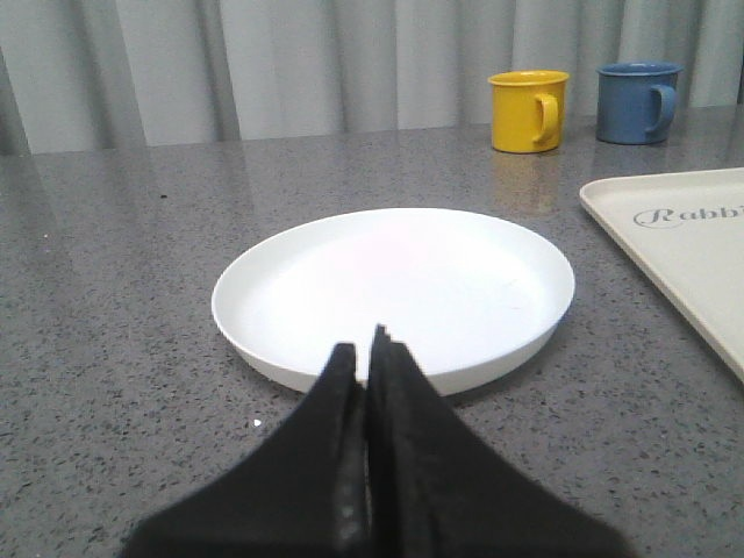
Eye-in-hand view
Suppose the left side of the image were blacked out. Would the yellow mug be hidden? no
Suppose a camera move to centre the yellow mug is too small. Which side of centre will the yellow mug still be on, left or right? right
